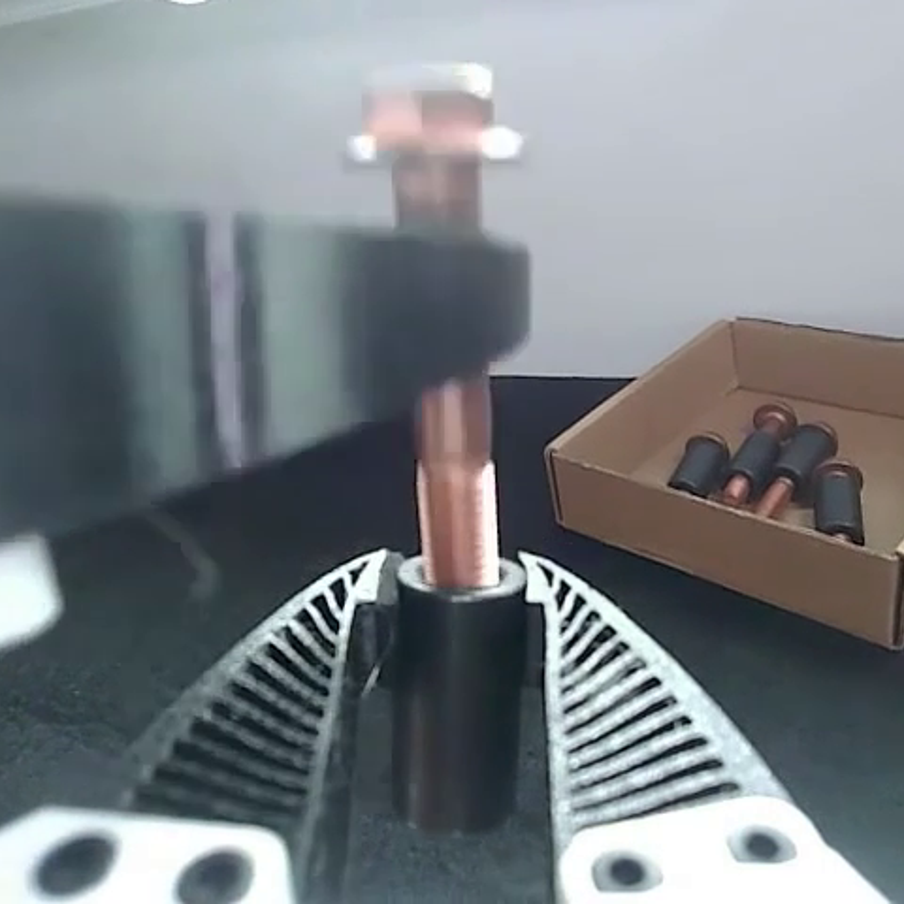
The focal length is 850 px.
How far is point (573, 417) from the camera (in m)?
0.488
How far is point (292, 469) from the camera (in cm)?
51.5
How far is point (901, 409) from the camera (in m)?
0.414
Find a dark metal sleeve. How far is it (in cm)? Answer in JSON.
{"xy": [458, 639], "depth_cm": 12.1}
